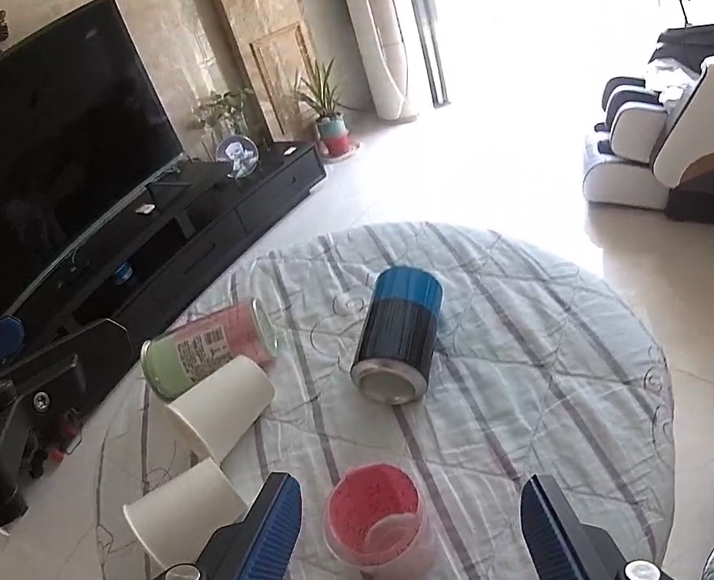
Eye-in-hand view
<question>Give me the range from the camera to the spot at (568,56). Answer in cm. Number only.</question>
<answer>260</answer>
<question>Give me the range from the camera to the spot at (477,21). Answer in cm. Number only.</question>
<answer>274</answer>
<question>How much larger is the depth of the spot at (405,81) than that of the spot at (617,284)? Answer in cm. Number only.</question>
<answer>122</answer>
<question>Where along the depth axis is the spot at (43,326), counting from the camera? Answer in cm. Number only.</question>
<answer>139</answer>
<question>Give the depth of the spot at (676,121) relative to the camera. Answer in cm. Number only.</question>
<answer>121</answer>
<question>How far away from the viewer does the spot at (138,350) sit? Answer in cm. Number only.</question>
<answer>169</answer>
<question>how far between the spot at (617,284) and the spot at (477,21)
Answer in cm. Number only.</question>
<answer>227</answer>
